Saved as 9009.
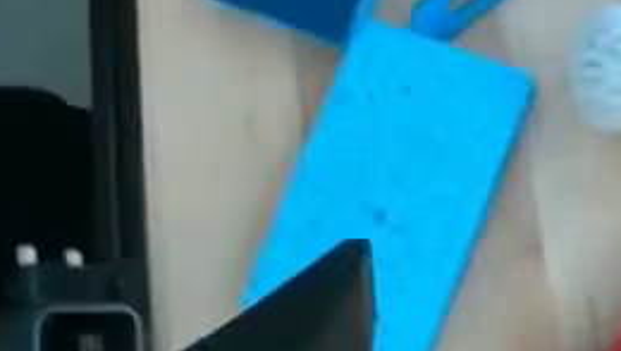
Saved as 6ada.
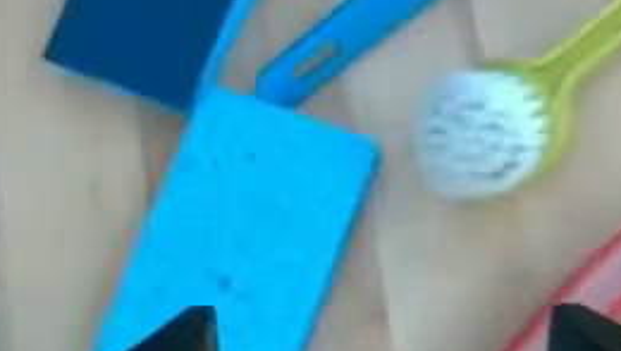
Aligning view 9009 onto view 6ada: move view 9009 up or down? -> down
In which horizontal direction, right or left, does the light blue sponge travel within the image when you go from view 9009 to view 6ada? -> left
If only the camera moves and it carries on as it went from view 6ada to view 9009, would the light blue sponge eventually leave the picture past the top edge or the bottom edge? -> the top edge
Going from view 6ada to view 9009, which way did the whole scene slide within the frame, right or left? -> right
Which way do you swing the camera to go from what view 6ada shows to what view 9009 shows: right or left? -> left
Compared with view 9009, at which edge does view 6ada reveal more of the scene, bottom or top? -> top
